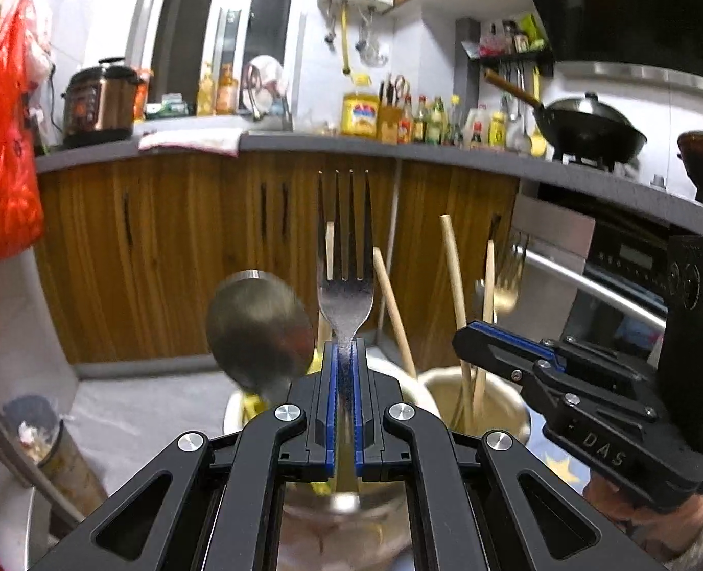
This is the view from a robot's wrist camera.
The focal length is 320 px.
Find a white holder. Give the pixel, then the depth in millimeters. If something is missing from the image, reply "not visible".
(413, 389), 129 millimetres

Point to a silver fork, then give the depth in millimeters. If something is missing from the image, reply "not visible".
(346, 301), 149 millimetres

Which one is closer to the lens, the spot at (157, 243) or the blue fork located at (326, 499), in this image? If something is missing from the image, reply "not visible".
not visible

